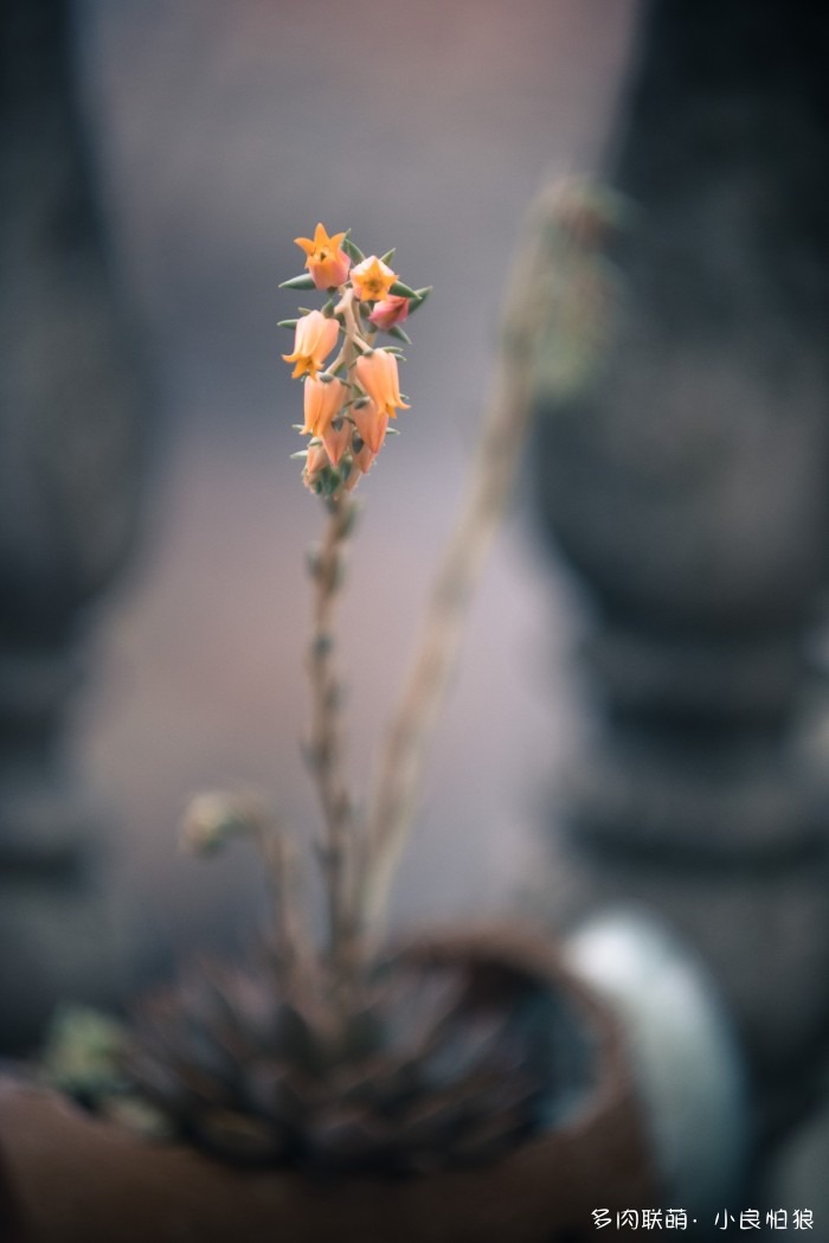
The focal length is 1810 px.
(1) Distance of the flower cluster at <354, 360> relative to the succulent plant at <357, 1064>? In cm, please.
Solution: 22.9 centimetres
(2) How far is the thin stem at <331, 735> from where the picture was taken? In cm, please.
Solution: 45.7 centimetres
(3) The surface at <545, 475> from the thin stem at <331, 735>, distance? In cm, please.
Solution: 32.0 centimetres
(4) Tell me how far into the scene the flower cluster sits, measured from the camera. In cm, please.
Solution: 37.3 centimetres
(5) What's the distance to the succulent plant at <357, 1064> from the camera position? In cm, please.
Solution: 51.6 centimetres
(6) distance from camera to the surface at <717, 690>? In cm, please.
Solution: 75.9 centimetres
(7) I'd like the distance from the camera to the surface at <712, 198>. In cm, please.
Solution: 71.4 centimetres
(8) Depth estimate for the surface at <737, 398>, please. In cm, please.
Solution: 70.9 centimetres
